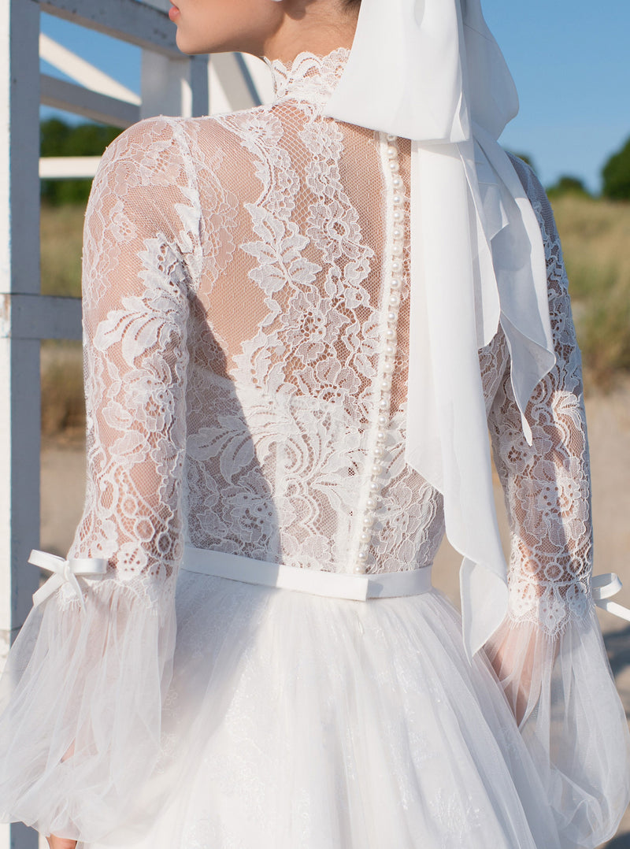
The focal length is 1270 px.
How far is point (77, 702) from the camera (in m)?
0.918
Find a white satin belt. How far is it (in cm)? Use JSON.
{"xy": [307, 576], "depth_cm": 103.8}
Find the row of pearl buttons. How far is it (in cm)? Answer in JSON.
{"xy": [388, 352], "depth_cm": 101.6}
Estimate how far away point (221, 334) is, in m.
0.963
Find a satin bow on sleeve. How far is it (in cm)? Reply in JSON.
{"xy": [65, 573], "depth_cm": 90.4}
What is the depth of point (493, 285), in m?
1.026
